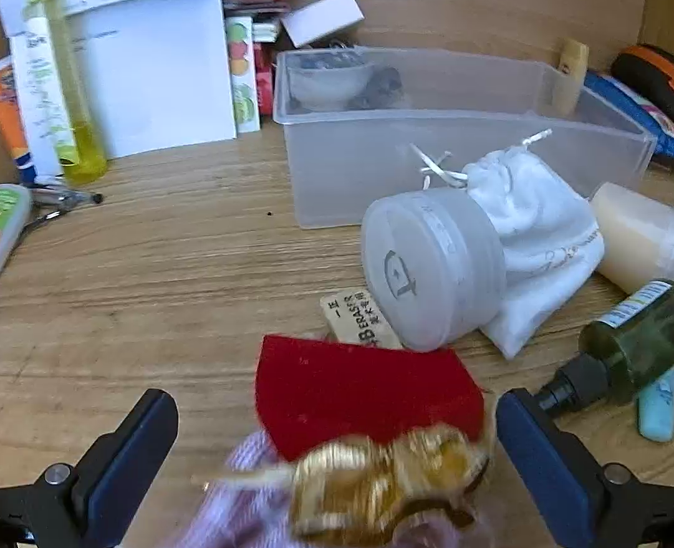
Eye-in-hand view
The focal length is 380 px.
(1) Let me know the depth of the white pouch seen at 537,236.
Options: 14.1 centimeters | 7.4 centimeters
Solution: 14.1 centimeters
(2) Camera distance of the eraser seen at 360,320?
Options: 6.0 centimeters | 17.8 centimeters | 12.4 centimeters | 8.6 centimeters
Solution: 17.8 centimeters
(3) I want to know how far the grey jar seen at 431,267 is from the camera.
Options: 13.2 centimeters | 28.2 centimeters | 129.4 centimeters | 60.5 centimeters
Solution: 13.2 centimeters
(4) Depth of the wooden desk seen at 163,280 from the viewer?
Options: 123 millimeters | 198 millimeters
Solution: 198 millimeters
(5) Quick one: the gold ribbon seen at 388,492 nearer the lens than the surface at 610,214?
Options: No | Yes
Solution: Yes
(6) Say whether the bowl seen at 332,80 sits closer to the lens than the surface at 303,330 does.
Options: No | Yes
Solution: No
